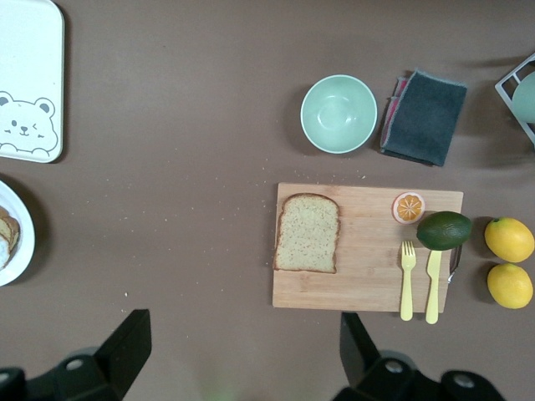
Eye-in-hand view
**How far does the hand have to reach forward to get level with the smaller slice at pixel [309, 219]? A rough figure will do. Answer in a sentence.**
Measured along the approach axis, the fingertips are short of the smaller slice at pixel [309, 219] by 41 cm.

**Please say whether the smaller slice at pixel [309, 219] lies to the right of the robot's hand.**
yep

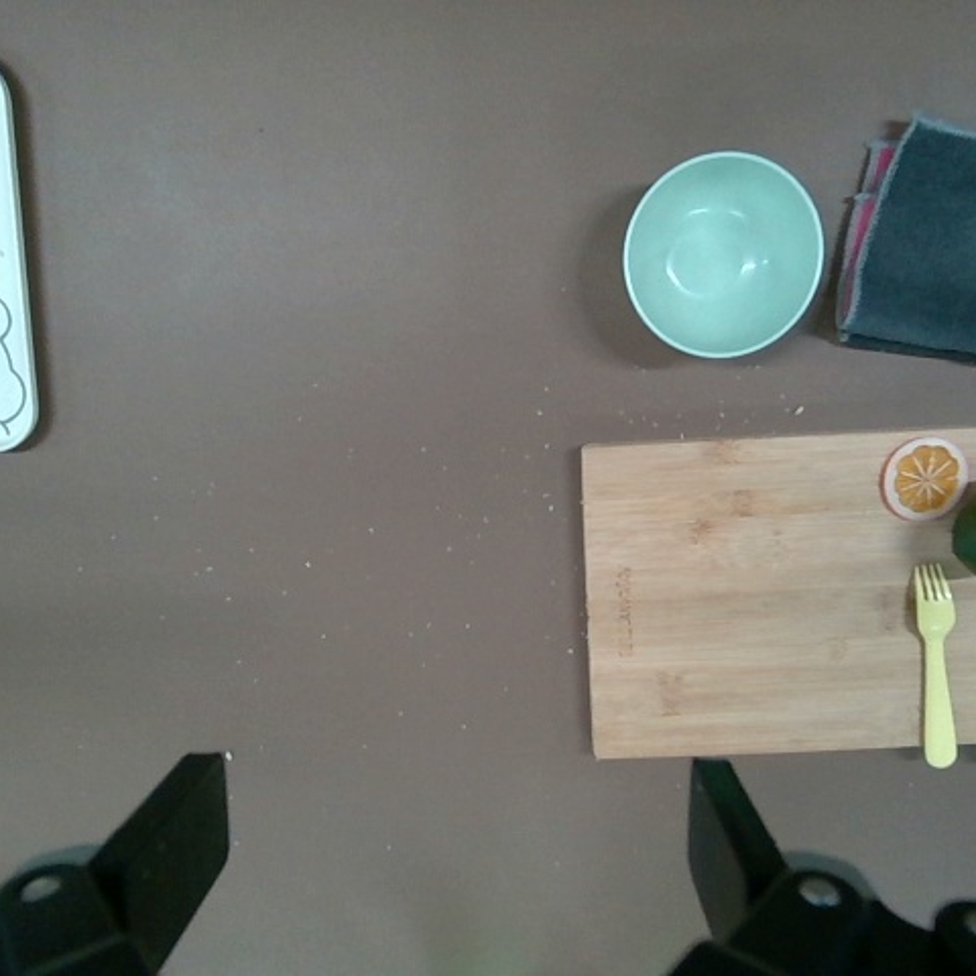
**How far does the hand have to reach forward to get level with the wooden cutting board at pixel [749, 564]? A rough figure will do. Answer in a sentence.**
Measured along the approach axis, the fingertips are short of the wooden cutting board at pixel [749, 564] by 38 cm.

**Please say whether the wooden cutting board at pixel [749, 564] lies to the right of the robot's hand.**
yep

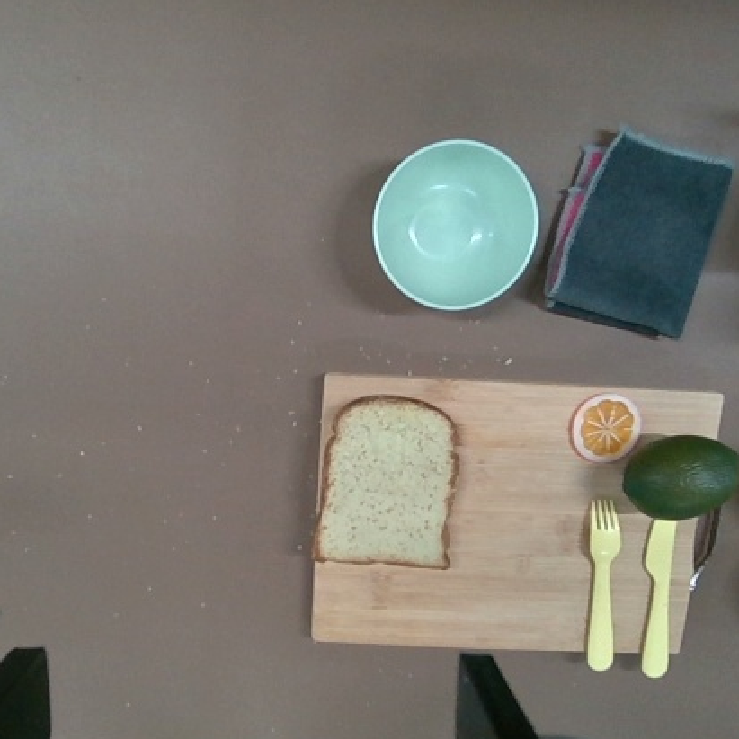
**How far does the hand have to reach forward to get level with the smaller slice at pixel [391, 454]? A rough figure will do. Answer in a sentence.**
Measured along the approach axis, the fingertips are short of the smaller slice at pixel [391, 454] by 41 cm.

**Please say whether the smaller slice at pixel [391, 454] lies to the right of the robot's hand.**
yep

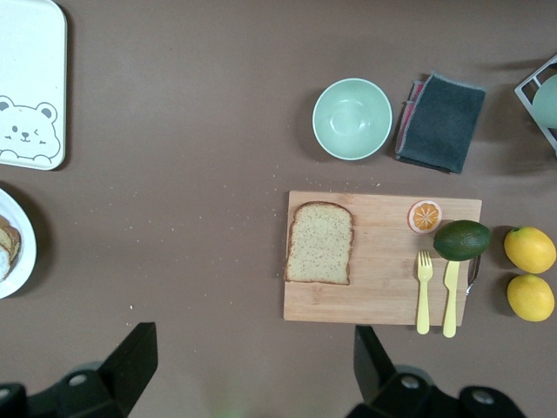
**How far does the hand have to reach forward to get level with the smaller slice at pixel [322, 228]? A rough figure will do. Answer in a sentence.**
Measured along the approach axis, the fingertips are short of the smaller slice at pixel [322, 228] by 41 cm.

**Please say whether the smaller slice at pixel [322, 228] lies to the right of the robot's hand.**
yep

